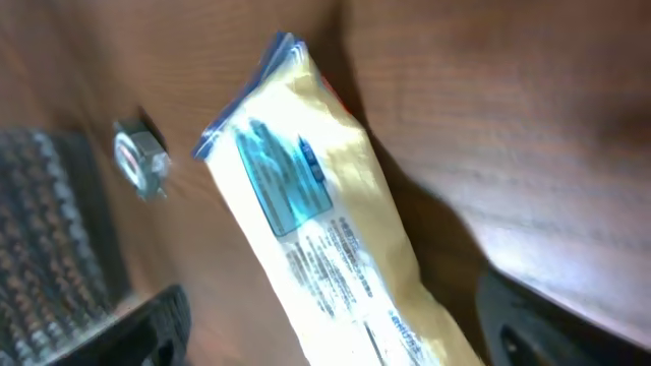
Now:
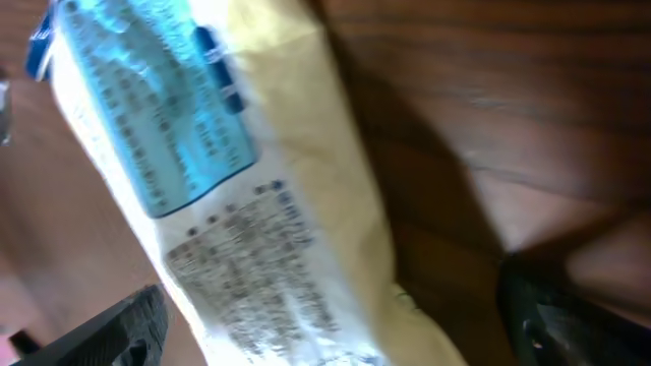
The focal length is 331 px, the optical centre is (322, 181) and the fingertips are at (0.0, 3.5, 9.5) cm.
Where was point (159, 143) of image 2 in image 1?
[278, 197]
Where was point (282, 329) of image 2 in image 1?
[345, 297]
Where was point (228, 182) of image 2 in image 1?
[315, 217]
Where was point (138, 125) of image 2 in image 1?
[269, 189]
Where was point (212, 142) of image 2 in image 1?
[306, 197]
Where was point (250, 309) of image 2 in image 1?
[328, 285]
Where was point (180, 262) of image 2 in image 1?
[292, 260]
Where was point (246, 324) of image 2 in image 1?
[326, 294]
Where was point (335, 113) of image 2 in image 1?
[375, 182]
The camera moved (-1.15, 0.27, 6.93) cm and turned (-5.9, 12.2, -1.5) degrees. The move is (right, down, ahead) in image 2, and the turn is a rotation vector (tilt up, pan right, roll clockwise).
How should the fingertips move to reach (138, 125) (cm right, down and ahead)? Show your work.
In image 1: (269, 189)
Lens distortion: small
With the camera's turn undone = (269, 189) rotated by (5.9, -12.2, 1.5) degrees = (193, 152)
Shift in x = 193 − 138 = 55 px
Pixels from centre = 193 − 322 = -129 px
Depth = (focal length × move right − pixels from centre × move ahead) / shift = (331 × (-1.15) − (-129) × 6.93) / 55 = (-380.65 − (-893.97)) / 55 = 513.32 / 55 = 9.3 cm
Right of the camera = (x − centre x) × depth / focal length = (138 − 322) × 9.3 / 331 = -5.2 cm
Down from the camera = (y − centre y) × depth / focal length = (125 − 181) × 9.3 / 331 = -1.6 cm
Offset = (right, down, depth) − fingertips = (-5.2, -1.6, 9.3) − (0.0, 3.5, 9.5) = (-5.2, -5.1, -0.2) cm
Between the fingers? no
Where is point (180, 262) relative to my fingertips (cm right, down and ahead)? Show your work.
In image 1: (292, 260)
Lens distortion: small
With the camera's turn undone = (292, 260) rotated by (5.9, -12.2, 1.5) degrees = (218, 225)
Shift in x = 218 − 180 = 38 px
Pixels from centre = 218 − 322 = -104 px
Depth = (focal length × move right − pixels from centre × move ahead) / shift = (331 × (-1.15) − (-104) × 6.93) / 38 = (-380.65 − (-720.72)) / 38 = 340.07 / 38 = 8.9 cm
Right of the camera = (x − centre x) × depth / focal length = (180 − 322) × 8.9 / 331 = -3.8 cm
Down from the camera = (y − centre y) × depth / focal length = (262 − 181) × 8.9 / 331 = 2.2 cm
Offset = (right, down, depth) − fingertips = (-3.8, 2.2, 8.9) − (0.0, 3.5, 9.5) = (-3.8, -1.3, -0.6) cm
Between the fingers? maybe
